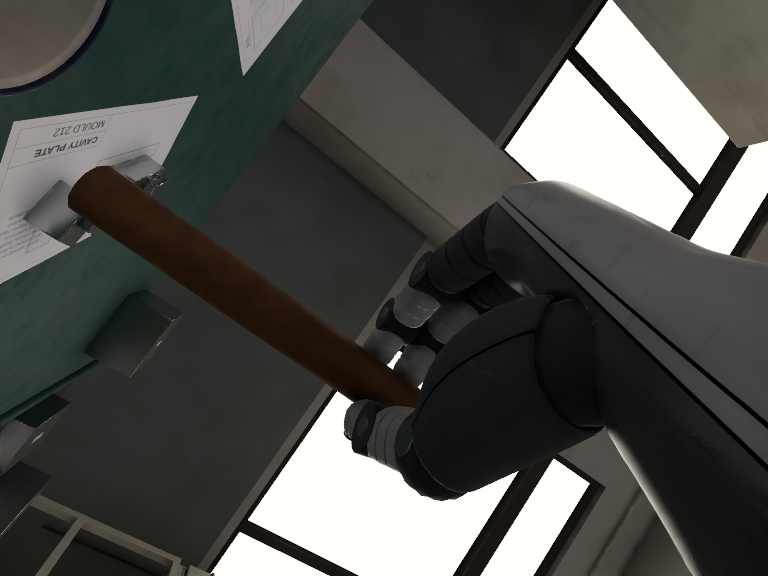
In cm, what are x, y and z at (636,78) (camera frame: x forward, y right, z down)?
(261.7, 159.0, -131.9)

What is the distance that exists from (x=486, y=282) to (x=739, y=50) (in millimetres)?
1981

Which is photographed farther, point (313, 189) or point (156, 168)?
point (313, 189)

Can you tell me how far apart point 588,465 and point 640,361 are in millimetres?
3064

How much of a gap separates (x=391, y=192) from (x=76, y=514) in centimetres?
184.9

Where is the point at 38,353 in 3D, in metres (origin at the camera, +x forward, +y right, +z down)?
(0.672, -0.559, 0.106)

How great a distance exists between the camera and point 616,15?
2.545 metres

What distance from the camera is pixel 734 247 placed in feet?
9.618

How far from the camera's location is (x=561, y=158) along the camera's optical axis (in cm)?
251.9

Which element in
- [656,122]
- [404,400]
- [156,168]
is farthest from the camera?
[656,122]

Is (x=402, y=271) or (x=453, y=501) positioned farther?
(x=453, y=501)

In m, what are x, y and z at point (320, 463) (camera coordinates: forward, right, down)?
(2.267, -0.346, 0.958)

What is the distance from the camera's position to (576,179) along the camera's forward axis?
255.7 cm

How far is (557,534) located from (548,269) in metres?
3.254

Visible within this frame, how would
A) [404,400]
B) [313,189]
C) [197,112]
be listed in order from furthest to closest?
1. [313,189]
2. [197,112]
3. [404,400]

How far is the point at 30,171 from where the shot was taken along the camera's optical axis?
0.357 m

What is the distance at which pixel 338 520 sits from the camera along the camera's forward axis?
231.8 cm

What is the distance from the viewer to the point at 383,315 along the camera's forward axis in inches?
9.32

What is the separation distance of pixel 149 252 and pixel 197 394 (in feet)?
6.669

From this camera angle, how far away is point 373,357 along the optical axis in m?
0.232

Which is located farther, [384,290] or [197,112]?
[384,290]

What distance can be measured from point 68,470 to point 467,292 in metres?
2.358

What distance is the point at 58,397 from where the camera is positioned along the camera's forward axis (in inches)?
38.94
